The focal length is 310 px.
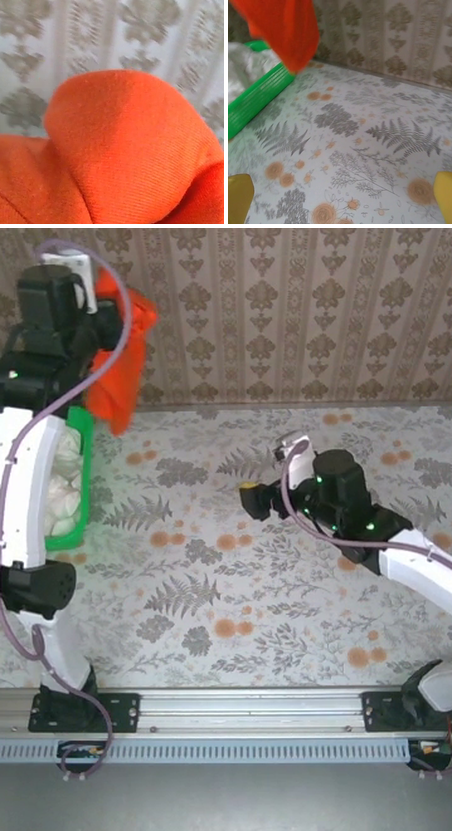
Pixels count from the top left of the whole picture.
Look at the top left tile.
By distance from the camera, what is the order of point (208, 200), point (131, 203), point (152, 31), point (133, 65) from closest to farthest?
point (131, 203)
point (208, 200)
point (152, 31)
point (133, 65)

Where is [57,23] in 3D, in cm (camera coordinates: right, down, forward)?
(-6.0, -9.5, 33.8)

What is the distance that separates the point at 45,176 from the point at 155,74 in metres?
0.340

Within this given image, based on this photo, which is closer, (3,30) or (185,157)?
(185,157)

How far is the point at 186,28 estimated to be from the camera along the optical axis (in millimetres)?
365

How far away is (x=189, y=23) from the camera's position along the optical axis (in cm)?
36.1

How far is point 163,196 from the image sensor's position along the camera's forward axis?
7.5 cm

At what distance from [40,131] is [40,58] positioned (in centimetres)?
11.7

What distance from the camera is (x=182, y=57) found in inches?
15.34

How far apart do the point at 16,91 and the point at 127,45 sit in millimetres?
149

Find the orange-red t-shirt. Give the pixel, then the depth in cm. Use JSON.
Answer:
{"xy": [126, 156], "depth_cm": 7.3}

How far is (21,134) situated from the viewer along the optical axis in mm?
430

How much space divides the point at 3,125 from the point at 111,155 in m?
0.375

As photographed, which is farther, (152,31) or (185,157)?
(152,31)

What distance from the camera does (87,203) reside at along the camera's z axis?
68 millimetres

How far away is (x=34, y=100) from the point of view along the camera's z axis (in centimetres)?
39.7

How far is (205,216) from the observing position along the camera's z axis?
0.291 ft

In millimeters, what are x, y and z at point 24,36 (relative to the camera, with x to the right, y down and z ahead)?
(-97, -83, 340)
